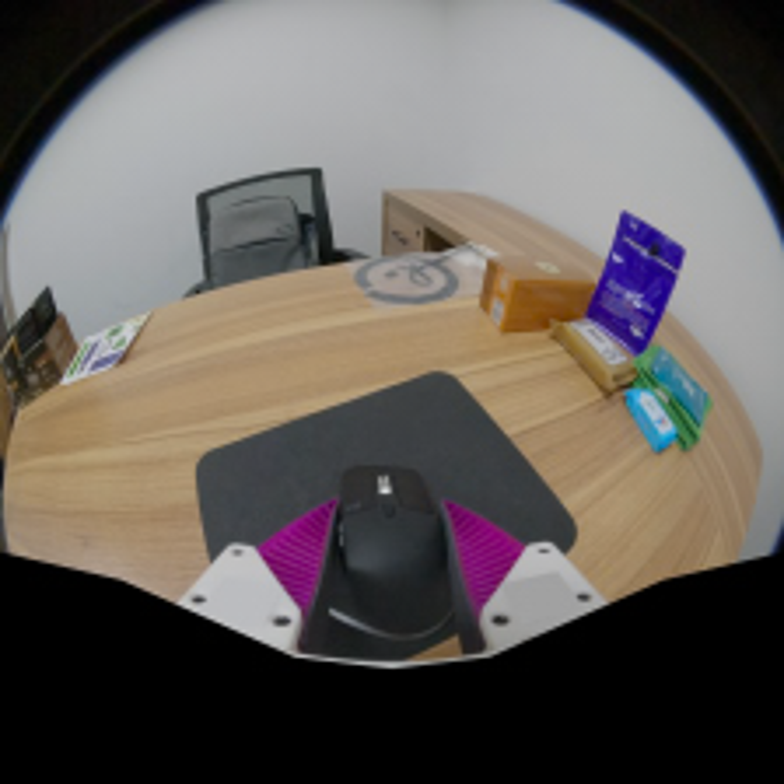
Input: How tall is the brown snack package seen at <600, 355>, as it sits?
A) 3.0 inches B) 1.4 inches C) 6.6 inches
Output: B) 1.4 inches
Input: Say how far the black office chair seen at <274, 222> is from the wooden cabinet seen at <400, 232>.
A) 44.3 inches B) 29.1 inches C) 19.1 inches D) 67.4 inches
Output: C) 19.1 inches
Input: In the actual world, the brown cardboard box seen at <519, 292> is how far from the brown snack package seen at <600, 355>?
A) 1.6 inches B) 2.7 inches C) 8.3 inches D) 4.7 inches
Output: D) 4.7 inches
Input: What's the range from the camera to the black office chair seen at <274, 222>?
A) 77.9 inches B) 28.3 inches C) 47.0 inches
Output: B) 28.3 inches
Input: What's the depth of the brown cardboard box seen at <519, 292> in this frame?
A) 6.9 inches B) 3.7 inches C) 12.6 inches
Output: C) 12.6 inches
